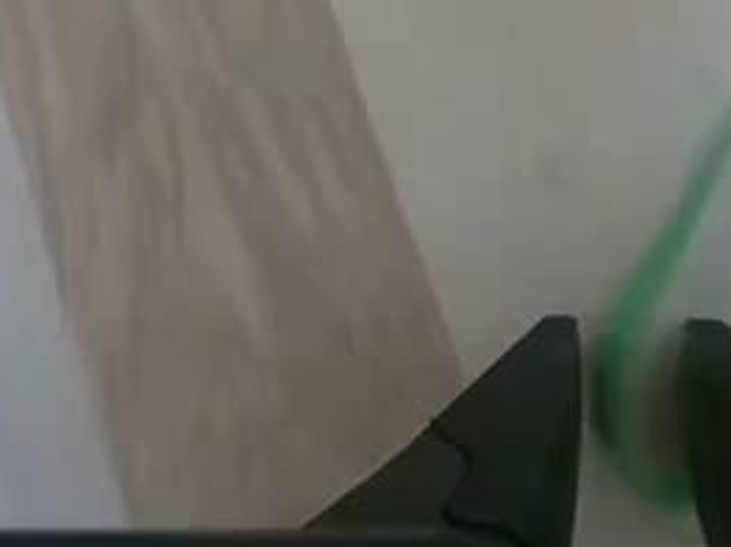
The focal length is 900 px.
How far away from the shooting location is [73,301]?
125mm

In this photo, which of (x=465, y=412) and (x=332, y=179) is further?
(x=332, y=179)

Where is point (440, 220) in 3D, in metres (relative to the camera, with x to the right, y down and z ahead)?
(0.010, -0.007, 0.113)

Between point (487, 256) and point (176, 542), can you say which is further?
point (487, 256)

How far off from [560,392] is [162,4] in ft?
0.252

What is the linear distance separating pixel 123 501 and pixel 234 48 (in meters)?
0.058

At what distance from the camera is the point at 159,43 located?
0.124m

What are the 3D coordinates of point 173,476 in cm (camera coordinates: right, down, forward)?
(-2.2, 2.4, 12.0)

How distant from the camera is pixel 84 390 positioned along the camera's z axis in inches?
4.86

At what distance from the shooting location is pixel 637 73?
0.108 m

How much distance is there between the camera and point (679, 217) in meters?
0.105

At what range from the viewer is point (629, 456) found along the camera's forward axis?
4.15 inches

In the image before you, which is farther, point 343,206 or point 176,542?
point 343,206

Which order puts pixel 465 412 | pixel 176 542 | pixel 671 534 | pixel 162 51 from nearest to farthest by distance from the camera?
pixel 176 542
pixel 465 412
pixel 671 534
pixel 162 51

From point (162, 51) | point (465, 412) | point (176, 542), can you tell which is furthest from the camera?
point (162, 51)

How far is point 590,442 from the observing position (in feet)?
0.350

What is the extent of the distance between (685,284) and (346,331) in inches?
1.65

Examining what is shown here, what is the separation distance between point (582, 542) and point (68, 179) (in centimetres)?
7.9

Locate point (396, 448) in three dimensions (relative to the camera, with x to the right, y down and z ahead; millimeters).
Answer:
(4, 21, 113)

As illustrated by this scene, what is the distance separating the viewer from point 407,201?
11.4 centimetres

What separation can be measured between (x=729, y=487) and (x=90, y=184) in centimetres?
8.7

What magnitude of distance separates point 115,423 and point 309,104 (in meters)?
0.046

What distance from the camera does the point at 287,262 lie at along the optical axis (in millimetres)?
118
